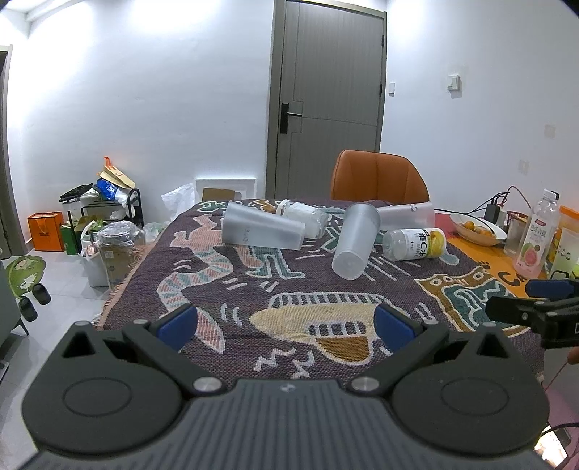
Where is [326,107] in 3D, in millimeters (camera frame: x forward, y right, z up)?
(1783, 291, 985)

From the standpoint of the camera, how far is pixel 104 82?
4.688 ft

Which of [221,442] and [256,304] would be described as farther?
[256,304]

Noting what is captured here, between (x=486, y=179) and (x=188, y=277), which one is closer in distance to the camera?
(x=188, y=277)

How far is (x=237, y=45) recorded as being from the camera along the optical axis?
1507mm

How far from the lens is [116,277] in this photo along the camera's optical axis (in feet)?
4.32

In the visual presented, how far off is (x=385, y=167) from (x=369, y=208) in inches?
26.20

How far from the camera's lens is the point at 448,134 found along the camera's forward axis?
115.5cm

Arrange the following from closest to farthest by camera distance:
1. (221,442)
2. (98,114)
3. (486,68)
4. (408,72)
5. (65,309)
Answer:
(221,442) < (486,68) < (65,309) < (408,72) < (98,114)

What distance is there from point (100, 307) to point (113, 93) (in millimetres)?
1540

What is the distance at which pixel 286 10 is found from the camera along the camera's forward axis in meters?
1.42

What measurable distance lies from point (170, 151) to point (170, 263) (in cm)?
163.3

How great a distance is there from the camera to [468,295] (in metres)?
0.38

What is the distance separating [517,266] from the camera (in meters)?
0.49

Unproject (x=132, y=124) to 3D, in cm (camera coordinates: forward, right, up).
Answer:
(162.6, -114.8, 87.2)

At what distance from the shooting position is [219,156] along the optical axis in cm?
184.0

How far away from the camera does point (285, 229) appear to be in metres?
0.50

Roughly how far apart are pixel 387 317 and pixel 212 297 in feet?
0.97

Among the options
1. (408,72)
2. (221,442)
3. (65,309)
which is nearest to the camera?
(221,442)

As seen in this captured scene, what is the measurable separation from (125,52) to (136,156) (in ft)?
2.84

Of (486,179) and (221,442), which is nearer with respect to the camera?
(221,442)

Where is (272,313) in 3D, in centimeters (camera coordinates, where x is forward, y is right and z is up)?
(34.7, -1.9, -9.5)

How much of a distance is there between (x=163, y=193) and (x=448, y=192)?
75.37 inches
